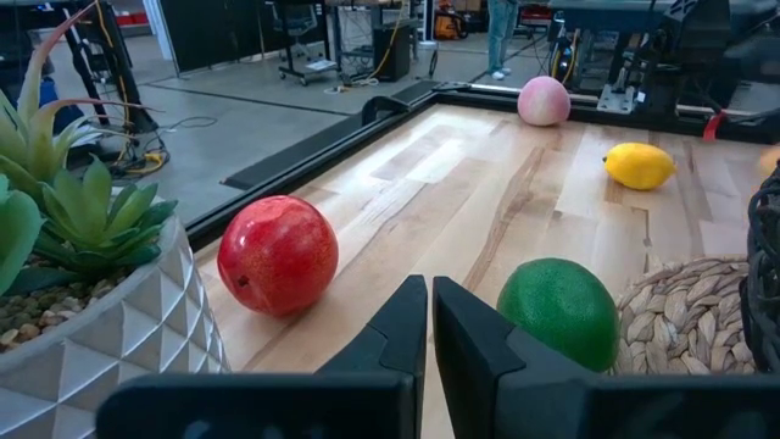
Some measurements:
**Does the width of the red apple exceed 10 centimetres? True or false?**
false

